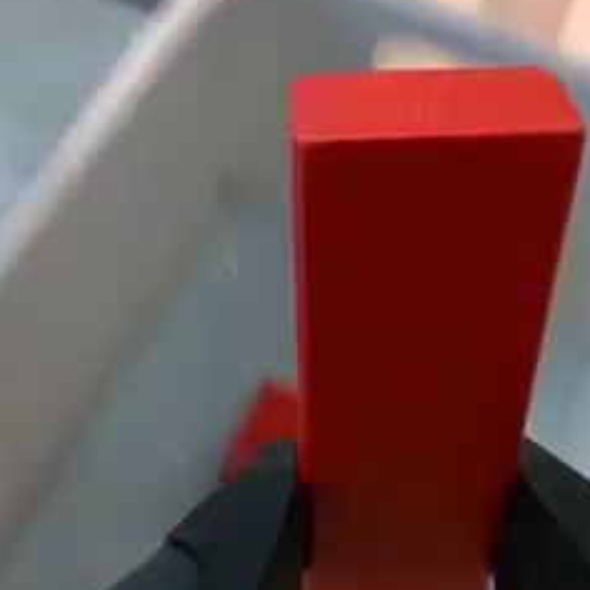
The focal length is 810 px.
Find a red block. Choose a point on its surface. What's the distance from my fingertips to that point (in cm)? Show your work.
Where the fingertips would meet: pixel (398, 482), depth: about 11.0 cm
Red block: pixel (431, 358), depth: about 8.1 cm
Forward = object depth - fingertip depth = 8.1 - 11.0 = -2.9 cm
Right of the fingertips: about 0.1 cm
Down from the fingertips: about -1.7 cm
Distance = sqrt(forward^2 + right^2 + down^2) = sqrt((-2.9)^2 + 0.1^2 + (-1.7)^2) = 3.4 cm
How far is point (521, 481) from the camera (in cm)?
9.1
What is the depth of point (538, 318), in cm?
7.8
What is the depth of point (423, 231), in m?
0.071
